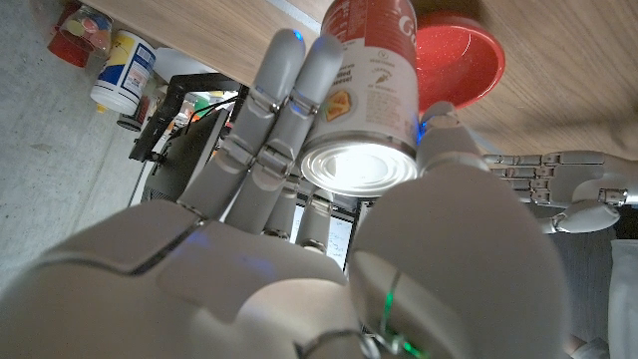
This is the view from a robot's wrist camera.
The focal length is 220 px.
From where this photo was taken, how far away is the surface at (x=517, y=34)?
269 mm
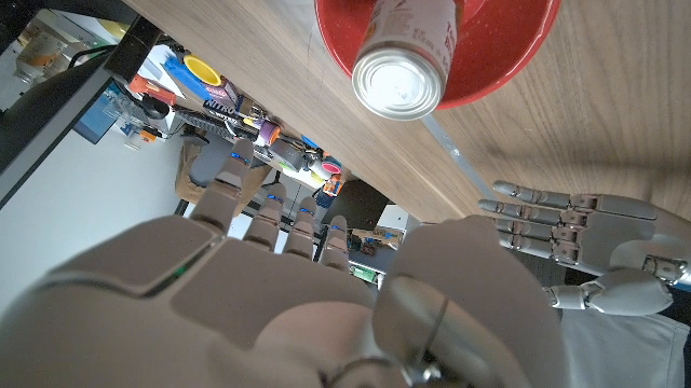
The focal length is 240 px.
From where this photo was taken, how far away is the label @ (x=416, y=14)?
142 mm
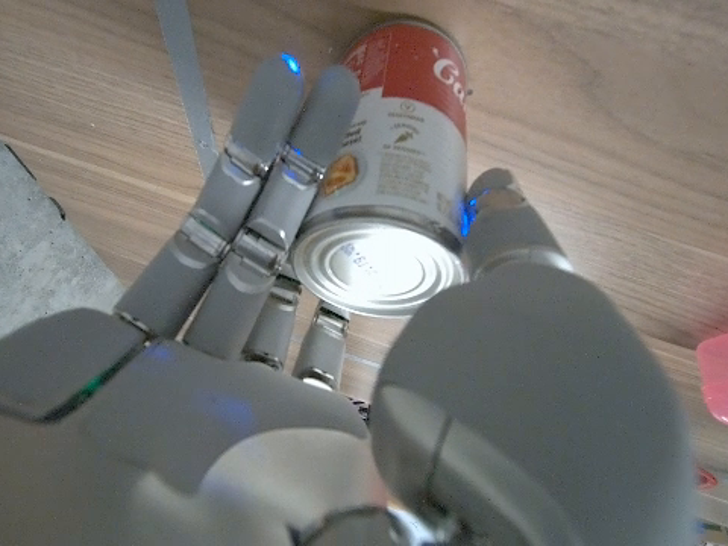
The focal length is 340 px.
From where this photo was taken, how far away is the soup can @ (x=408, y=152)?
108 mm
